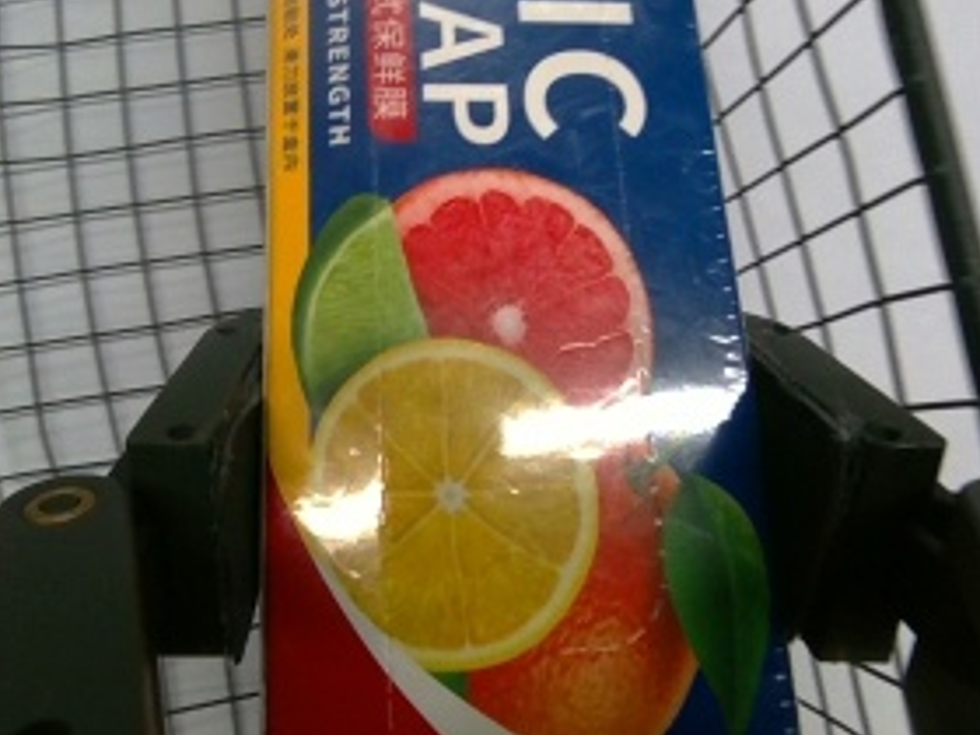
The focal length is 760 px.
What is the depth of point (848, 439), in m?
0.072
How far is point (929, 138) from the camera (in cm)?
9.2
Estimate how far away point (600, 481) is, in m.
0.080
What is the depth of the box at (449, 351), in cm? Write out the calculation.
True size ≈ 5.2 cm
Edges: (267, 351), (743, 351)
Size in the image = 743 - 267 = 476 px
Depth = focal length * true size / size in the image = 760 * 5.2 / 476 = 8.3 cm
